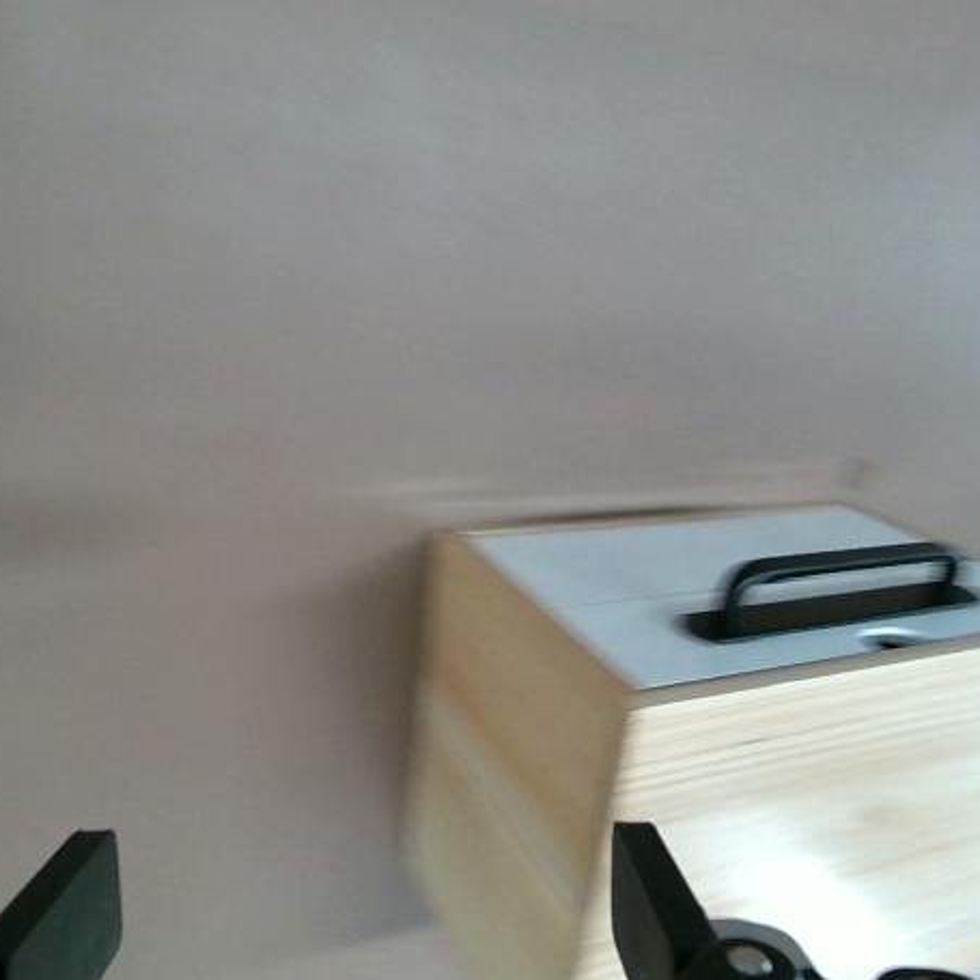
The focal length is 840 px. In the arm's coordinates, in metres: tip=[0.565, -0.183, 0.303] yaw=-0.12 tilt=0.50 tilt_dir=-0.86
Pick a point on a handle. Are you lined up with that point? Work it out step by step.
Handle: at (806, 565)
Going straight down, the gripper lands at: (173, 426)
Gap right in the picture ≈ 0.279 m
Gap up in the picture ≈ -0.066 m
Picture right, in the arm's axes = (cos(yaw), sin(yaw)) = (cos(-0.12), sin(-0.12)) = (0.993, -0.120)
Picture up, in the arm's axes = (-sin(yaw), cos(yaw)) = (0.120, 0.993)
Move = gap right × picture right + gap up × picture up = 0.279 × (0.993, -0.120) + (-0.066) × (0.120, 0.993) = (0.269, -0.099) m
Goal = tip + move = (0.565, -0.183) + (0.269, -0.099) = (0.834, -0.282) m
Distance to move = √(0.269² + (-0.099)²) = 0.287 m
Lined up (within 0.02 m)? 0.287 ≥ 0.02, so no
